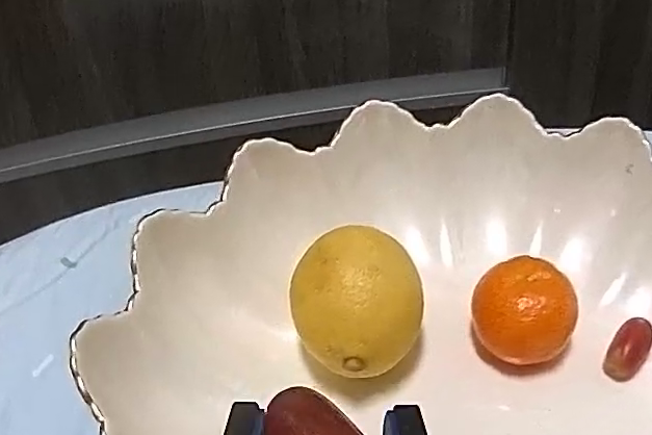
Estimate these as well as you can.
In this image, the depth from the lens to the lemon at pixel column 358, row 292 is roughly 234 millimetres.
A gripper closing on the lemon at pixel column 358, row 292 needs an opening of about 51 millimetres.
